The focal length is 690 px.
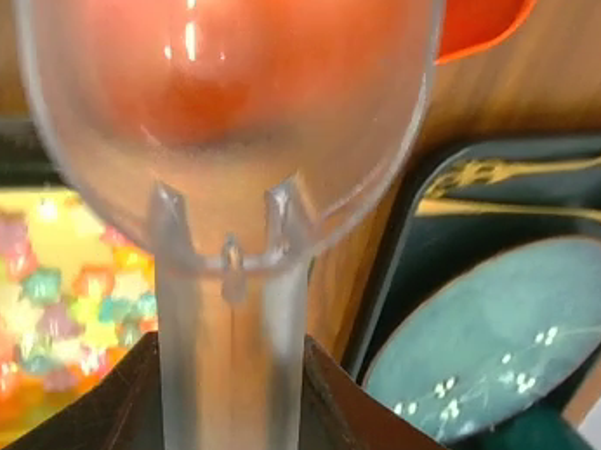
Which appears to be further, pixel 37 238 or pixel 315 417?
pixel 37 238

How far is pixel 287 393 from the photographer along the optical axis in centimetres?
11.4

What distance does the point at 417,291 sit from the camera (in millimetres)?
454

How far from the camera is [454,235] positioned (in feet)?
1.434

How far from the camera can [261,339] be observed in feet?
0.353

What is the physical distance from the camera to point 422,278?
45.0 centimetres

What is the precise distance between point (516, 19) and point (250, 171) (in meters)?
0.216

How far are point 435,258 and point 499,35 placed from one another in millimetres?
185

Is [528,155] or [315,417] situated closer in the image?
[315,417]

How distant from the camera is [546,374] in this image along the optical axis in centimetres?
56.3

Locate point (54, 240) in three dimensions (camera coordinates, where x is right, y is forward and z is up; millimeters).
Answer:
(-121, 326, -8)

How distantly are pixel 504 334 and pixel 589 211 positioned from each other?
0.371ft

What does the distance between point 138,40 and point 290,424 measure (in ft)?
0.221

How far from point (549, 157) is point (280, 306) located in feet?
1.173

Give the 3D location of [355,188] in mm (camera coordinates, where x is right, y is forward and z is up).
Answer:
(8, 106, 5)

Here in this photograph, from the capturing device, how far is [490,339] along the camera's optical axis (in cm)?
52.3

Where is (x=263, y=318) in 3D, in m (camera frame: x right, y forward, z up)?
(-0.006, 0.106, -0.015)

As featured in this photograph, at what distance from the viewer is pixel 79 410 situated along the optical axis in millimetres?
95

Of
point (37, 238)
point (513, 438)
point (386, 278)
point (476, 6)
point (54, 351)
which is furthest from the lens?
point (513, 438)

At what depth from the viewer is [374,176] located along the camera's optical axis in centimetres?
10.6

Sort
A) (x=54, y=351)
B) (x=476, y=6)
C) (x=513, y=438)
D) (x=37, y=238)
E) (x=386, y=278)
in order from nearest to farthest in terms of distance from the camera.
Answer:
1. (x=476, y=6)
2. (x=37, y=238)
3. (x=54, y=351)
4. (x=386, y=278)
5. (x=513, y=438)

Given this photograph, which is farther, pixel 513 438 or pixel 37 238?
pixel 513 438

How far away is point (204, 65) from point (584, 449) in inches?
21.62
